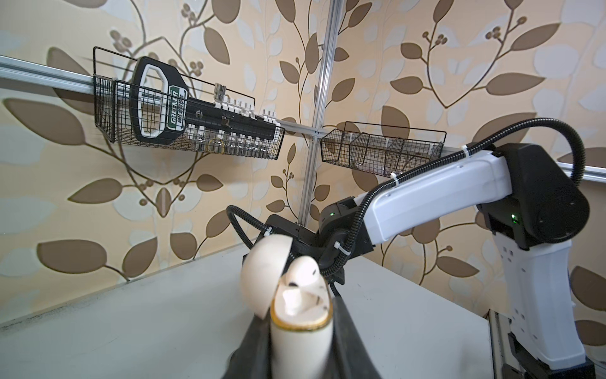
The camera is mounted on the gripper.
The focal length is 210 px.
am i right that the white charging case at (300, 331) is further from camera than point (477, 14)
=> No.
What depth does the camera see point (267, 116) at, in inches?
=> 21.4
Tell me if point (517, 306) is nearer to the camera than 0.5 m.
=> Yes.
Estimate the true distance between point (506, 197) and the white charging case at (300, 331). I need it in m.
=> 0.334
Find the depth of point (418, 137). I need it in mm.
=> 711
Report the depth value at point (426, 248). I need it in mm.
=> 730
